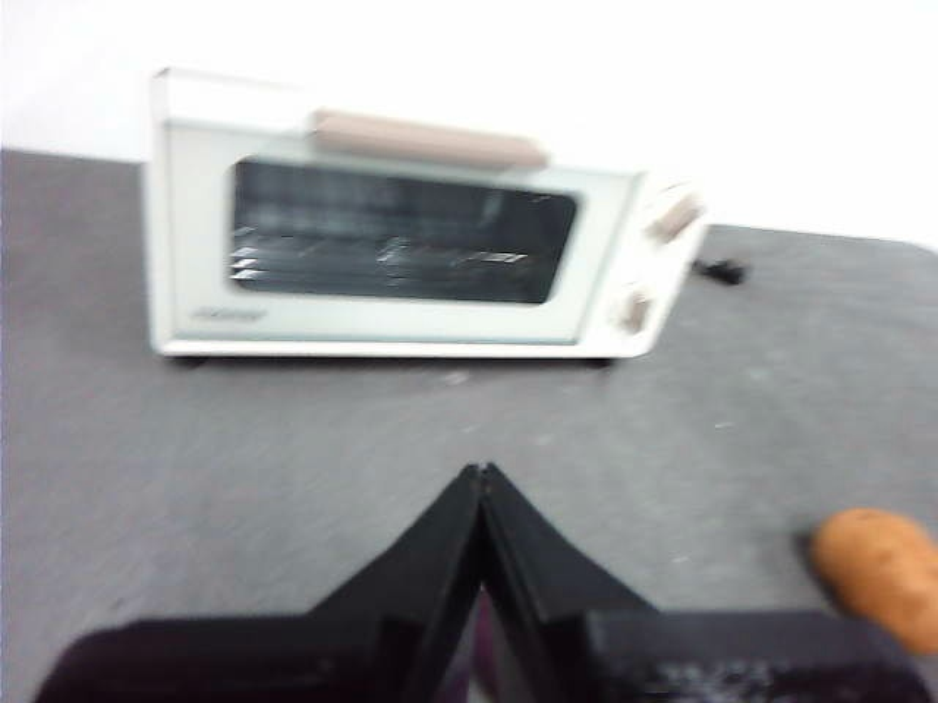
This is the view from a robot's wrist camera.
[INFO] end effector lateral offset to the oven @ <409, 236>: left 4.7 cm
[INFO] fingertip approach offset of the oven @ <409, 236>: 32.4 cm
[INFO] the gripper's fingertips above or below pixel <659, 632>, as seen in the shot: above
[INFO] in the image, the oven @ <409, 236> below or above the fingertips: above
